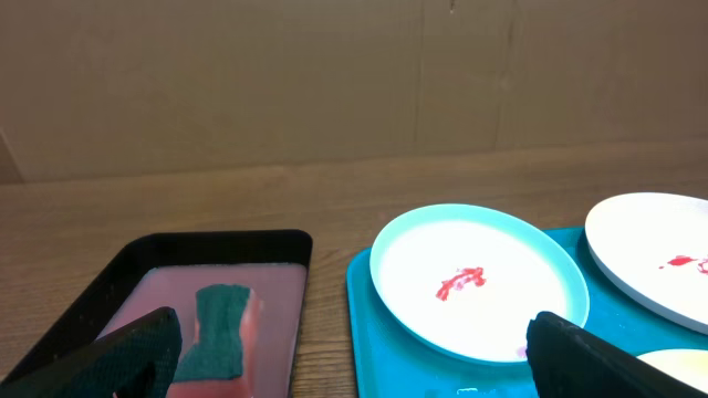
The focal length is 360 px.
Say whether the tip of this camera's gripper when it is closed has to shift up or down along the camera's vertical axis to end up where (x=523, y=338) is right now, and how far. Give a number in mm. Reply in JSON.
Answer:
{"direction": "down", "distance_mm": 74}

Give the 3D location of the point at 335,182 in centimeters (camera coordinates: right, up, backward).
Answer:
(-2.9, 2.6, -54.3)

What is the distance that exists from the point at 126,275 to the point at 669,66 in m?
0.845

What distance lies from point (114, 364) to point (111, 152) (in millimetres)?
607

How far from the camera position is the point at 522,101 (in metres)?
0.599

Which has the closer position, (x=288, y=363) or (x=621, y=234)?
(x=288, y=363)

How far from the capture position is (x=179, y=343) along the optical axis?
96 mm

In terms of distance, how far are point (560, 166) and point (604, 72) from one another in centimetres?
18.4

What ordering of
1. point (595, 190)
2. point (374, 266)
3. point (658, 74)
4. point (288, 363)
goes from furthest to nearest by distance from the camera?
point (658, 74), point (595, 190), point (374, 266), point (288, 363)

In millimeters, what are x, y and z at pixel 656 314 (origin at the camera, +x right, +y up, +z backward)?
(255, -96, -300)

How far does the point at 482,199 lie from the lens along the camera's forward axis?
483 millimetres

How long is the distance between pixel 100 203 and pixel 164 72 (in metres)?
0.212

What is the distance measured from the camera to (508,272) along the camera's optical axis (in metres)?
0.335

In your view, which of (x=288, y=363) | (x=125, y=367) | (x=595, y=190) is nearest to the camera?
(x=125, y=367)

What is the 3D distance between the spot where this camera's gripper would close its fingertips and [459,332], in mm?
219

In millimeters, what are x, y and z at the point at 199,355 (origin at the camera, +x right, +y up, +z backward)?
(-109, -109, -251)

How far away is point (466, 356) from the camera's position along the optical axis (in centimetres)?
25.6

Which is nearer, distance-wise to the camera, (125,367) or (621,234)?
(125,367)

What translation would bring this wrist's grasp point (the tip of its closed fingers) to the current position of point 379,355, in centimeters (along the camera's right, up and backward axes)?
(2.0, -8.6, -18.1)

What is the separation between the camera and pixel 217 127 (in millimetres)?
563

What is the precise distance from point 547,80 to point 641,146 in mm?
216

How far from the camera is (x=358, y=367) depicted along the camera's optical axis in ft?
0.839

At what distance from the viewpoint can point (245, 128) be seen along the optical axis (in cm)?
56.8

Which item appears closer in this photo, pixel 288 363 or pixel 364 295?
pixel 288 363

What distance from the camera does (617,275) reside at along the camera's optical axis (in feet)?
1.019

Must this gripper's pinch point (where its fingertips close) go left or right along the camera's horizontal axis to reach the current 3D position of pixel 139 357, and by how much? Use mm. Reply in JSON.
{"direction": "left", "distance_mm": 46}

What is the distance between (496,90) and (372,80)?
206 mm
